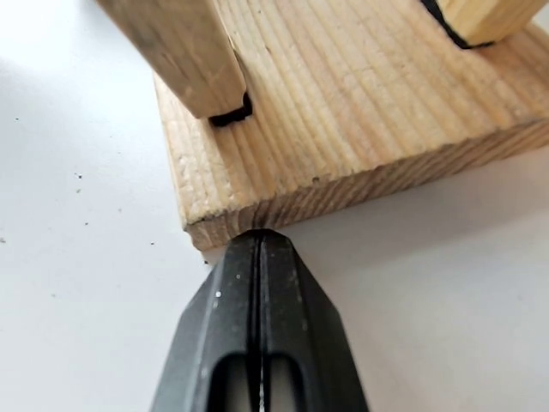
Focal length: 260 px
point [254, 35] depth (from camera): 10.0 centimeters
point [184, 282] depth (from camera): 9.0 centimeters
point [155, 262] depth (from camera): 9.4 centimeters
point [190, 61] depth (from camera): 6.4 centimeters
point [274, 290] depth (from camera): 6.3 centimeters
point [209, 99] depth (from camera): 7.7 centimeters
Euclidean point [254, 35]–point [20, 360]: 14.1 centimeters
